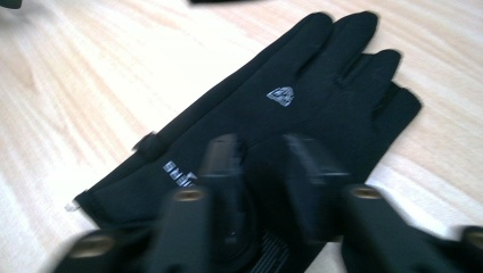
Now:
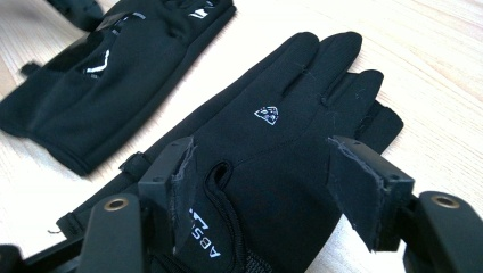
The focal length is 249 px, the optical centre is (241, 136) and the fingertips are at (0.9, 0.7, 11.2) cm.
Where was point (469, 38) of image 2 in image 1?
out of view
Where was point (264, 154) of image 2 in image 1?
[279, 134]
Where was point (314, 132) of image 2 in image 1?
[330, 113]
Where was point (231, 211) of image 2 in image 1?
[247, 190]
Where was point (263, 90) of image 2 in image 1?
[277, 71]
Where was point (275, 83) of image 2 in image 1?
[288, 64]
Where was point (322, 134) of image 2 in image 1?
[338, 115]
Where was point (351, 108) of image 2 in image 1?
[368, 88]
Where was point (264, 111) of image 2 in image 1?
[278, 92]
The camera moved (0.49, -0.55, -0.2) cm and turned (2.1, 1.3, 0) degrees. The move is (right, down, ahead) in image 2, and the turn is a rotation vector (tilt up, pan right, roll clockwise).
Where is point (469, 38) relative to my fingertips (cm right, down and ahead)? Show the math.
In image 1: out of view, so can't triangulate
Depth ≈ 20.0 cm
Right of the camera ≈ 18.5 cm
Down from the camera ≈ -8.0 cm
From the fingertips = (right, down, depth) − fingertips = (18.5, -8.0, 20.0) − (0.9, 0.7, 11.2) = (17.6, -8.7, 8.8) cm
Between the fingers? no
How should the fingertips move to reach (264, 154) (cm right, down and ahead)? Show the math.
In image 1: (279, 134)
Lens distortion: small
Without the rotation = (279, 134) rotated by (-2.1, -1.3, 0) degrees = (273, 143)
Disparity in y = 143 − 154 = -11 px
Pixels from centre = 143 − 136 = 7 px
Depth = (focal length × move down − pixels from centre × move ahead) / disparity = (249 × (-0.55) − 7 × (-0.2)) / (-11) = (-136.95 − (-1.4)) / (-11) = -135.55 / (-11) = 12.3 cm
Right of the camera = (x − centre x) × depth / focal length = (264 − 241) × 12.3 / 249 = 1.1 cm
Down from the camera = (y − centre y) × depth / focal length = (154 − 136) × 12.3 / 249 = 0.9 cm
From the fingertips = (right, down, depth) − fingertips = (1.1, 0.9, 12.3) − (0.9, 0.7, 11.2) = (0.2, 0.2, 1.1) cm
Between the fingers? maybe
